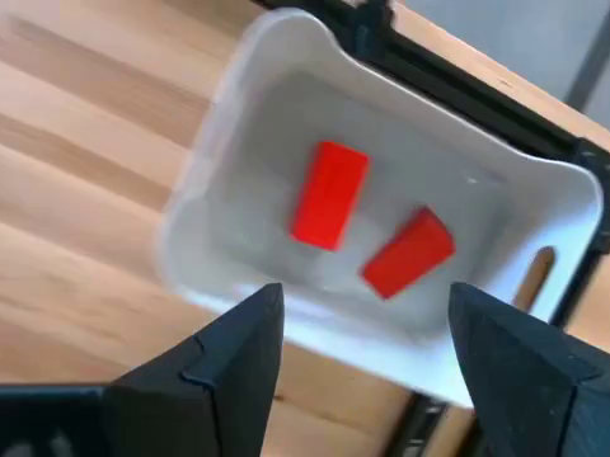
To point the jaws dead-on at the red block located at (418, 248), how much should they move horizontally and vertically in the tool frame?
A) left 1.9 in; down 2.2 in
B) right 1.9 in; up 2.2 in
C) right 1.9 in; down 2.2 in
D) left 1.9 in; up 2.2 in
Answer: C
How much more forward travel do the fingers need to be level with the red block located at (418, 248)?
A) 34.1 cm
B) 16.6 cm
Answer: B
